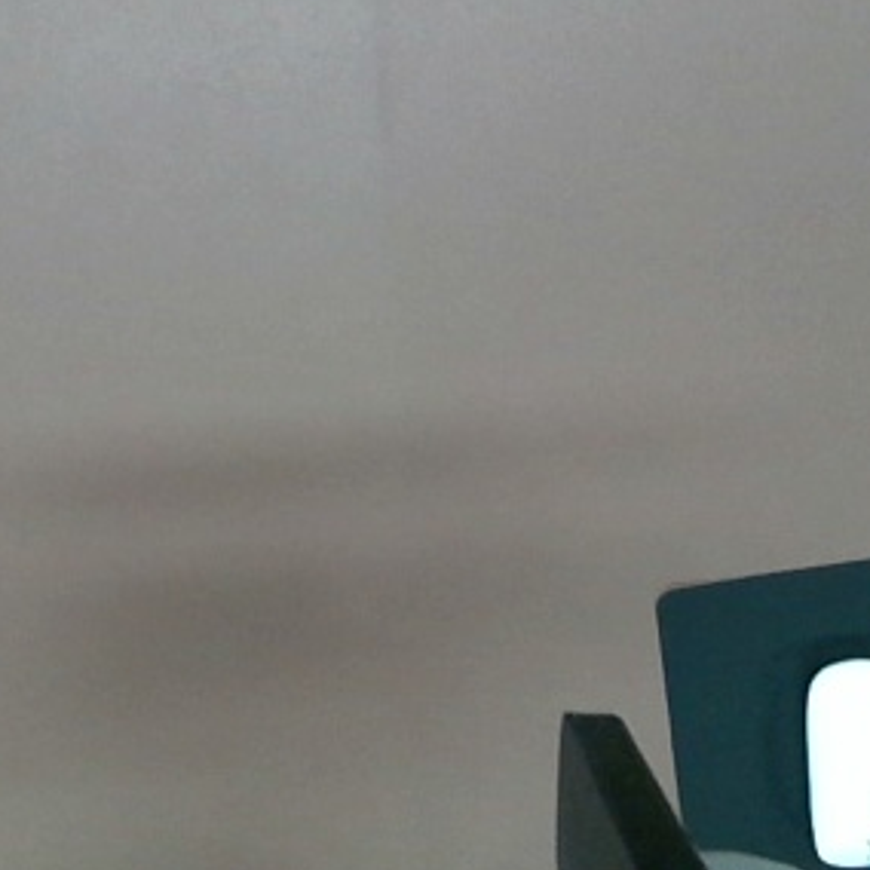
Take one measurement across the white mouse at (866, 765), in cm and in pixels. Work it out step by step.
Actual size ≈ 11.0 cm
Endpoints: (866, 660), (866, 865)
Size in the image = 865 - 660 = 205 px
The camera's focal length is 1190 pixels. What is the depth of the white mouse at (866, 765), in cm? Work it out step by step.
Depth = focal length · actual size / size in the image = 1190 · 11.0 / 205 = 63.9 cm
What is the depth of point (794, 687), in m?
0.61
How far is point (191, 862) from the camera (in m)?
0.63
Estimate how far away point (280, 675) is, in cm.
61.9
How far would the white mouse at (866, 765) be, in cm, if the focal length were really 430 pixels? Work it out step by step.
Depth = focal length · actual size / size in the image = 430 · 11.0 / 205 = 23.1 cm
